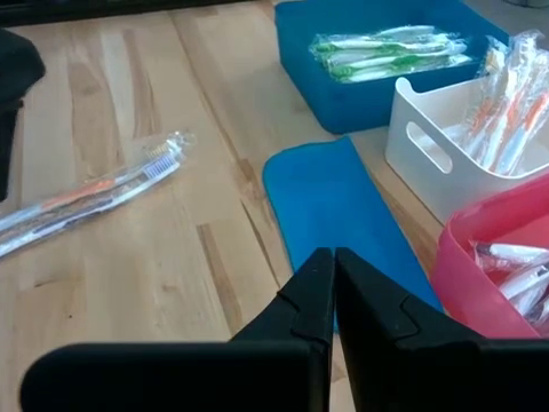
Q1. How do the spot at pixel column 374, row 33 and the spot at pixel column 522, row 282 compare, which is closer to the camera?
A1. Should be the spot at pixel column 522, row 282.

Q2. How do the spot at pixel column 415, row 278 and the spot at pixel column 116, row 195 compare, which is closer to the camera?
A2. Should be the spot at pixel column 415, row 278.

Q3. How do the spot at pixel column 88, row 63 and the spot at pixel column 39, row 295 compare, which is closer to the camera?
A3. Should be the spot at pixel column 39, row 295.

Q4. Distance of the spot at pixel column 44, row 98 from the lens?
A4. Roughly 42.7 cm.

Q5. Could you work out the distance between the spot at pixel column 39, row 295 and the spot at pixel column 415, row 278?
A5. Just about 27.8 cm.

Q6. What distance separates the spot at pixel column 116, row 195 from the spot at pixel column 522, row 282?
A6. 33.5 cm

